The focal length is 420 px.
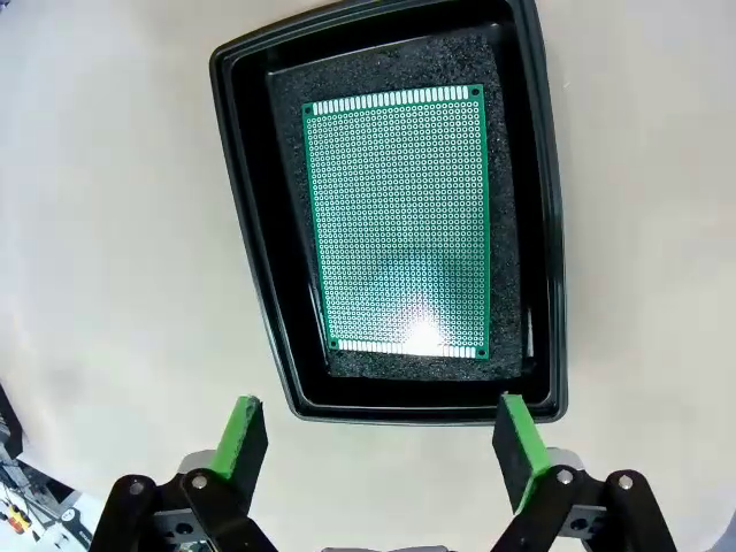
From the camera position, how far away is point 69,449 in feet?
1.32

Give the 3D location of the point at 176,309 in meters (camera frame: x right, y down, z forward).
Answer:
(-0.125, 0.017, 0.251)

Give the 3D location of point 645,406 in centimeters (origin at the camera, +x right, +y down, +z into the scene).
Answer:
(15.0, 6.6, 18.3)

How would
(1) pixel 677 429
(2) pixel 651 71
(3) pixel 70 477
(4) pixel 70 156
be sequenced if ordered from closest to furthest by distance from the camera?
(2) pixel 651 71 → (1) pixel 677 429 → (4) pixel 70 156 → (3) pixel 70 477

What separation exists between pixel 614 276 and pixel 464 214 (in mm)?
78

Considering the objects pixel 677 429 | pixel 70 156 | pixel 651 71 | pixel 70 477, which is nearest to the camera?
pixel 651 71

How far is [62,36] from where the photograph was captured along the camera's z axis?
0.21 metres

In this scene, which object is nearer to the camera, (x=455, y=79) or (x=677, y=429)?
(x=455, y=79)

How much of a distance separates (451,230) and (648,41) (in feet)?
0.41

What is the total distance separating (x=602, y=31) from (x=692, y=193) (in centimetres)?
8.2

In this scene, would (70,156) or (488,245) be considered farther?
(70,156)

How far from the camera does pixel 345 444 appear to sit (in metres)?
0.25

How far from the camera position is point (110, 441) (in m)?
0.35

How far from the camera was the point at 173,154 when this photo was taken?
8.40 inches

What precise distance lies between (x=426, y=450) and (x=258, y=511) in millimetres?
175

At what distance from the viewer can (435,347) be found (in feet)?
0.63

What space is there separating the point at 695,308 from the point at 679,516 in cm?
16.6

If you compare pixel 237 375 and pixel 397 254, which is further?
pixel 237 375

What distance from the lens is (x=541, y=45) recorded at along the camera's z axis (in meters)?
0.12

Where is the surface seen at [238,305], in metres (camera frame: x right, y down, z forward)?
(-0.076, 0.013, 0.234)

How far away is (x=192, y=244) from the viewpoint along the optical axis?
229 mm

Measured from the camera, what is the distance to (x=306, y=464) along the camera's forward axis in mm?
265

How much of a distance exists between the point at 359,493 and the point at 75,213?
292 millimetres
